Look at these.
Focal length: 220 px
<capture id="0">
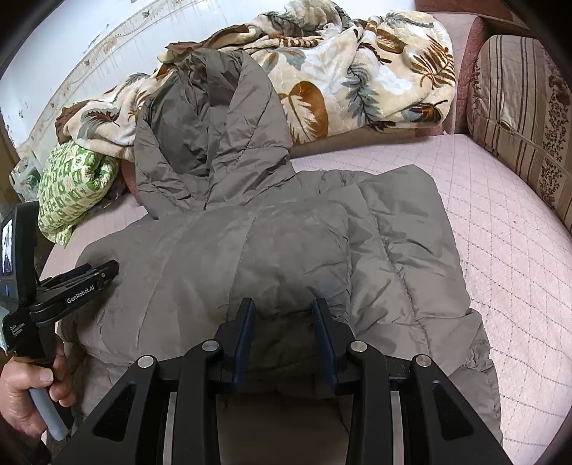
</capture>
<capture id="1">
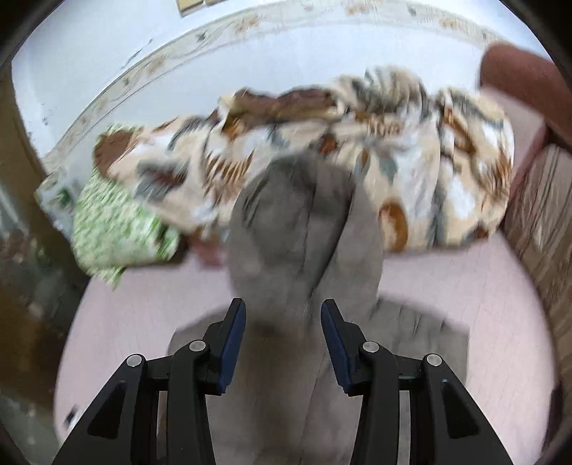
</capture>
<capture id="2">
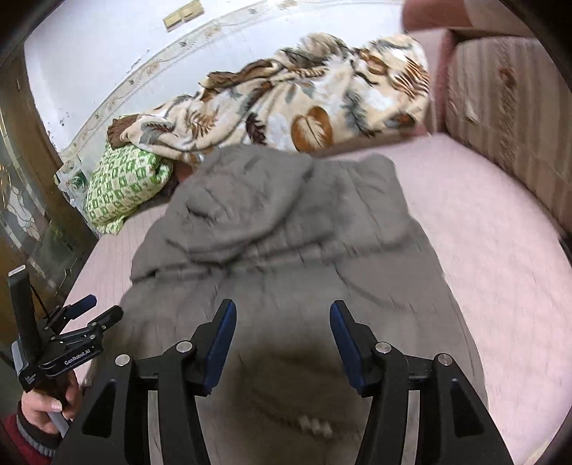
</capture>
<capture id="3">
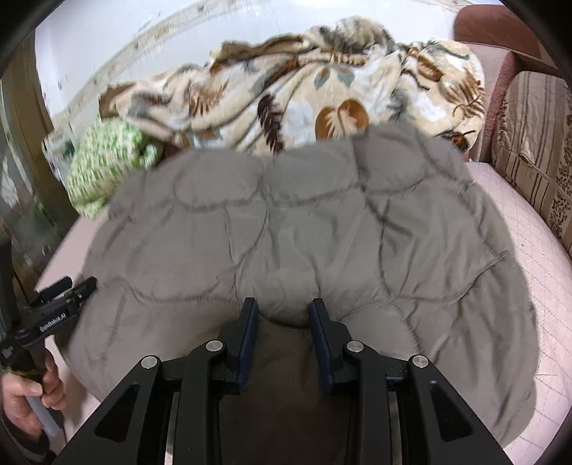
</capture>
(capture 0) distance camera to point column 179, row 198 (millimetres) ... 299
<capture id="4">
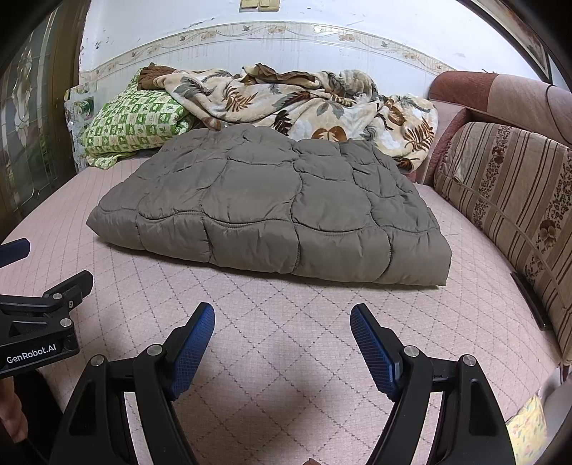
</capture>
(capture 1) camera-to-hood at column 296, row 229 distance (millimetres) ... 378
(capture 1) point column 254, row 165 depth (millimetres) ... 431
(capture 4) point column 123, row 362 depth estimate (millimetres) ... 62
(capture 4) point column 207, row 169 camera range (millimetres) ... 258
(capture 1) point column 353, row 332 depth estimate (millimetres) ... 85
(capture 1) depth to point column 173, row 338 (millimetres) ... 350
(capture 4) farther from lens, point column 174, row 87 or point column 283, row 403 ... point column 174, row 87
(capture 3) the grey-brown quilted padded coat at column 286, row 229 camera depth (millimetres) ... 150
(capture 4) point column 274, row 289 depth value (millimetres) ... 252
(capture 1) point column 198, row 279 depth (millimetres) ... 529
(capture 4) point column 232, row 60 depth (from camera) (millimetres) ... 674
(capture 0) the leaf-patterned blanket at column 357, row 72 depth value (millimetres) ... 269
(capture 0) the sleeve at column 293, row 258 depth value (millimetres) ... 133
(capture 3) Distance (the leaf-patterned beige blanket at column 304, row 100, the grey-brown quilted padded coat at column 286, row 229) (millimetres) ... 356
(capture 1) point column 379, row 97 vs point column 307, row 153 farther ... point column 379, row 97
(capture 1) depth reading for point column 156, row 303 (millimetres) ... 488
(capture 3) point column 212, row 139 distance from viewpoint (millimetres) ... 408
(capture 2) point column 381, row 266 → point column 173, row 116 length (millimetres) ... 747
